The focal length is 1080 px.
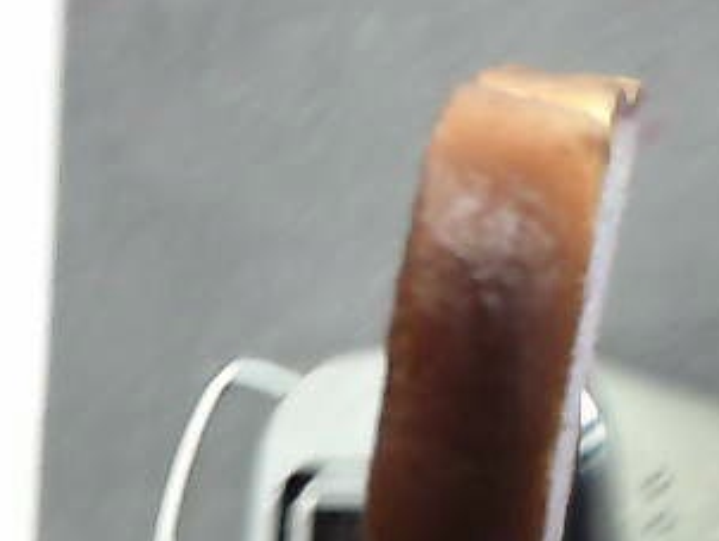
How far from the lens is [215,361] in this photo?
717 millimetres

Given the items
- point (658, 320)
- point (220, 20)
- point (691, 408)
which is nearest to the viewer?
point (691, 408)

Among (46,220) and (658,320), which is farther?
(46,220)

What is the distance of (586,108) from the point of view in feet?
0.319

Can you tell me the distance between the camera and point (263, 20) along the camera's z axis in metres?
0.759

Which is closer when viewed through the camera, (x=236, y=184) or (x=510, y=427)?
(x=510, y=427)

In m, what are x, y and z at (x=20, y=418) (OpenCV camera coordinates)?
(-0.257, 0.113, 0.842)

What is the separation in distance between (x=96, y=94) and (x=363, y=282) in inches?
13.48

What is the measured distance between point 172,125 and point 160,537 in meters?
0.294

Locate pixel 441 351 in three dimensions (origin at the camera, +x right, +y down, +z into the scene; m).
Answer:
(0.007, 0.007, 0.095)

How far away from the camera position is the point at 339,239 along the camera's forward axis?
2.180 feet

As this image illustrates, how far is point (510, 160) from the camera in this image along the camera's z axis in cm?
9.4

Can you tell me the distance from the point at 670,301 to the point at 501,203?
1.418 ft

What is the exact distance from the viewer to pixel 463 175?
0.095m

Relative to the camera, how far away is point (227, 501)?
67.4 centimetres

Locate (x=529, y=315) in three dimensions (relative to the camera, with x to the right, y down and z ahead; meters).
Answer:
(0.015, 0.004, 0.094)

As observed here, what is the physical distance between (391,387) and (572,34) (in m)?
0.512

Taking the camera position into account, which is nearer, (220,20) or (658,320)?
(658,320)

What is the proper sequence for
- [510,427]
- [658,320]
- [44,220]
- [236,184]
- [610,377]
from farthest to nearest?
[44,220]
[236,184]
[658,320]
[610,377]
[510,427]

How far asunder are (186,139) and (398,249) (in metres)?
0.228

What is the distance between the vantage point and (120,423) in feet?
2.531

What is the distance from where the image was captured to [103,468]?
77.4 cm

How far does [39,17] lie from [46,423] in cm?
33.8
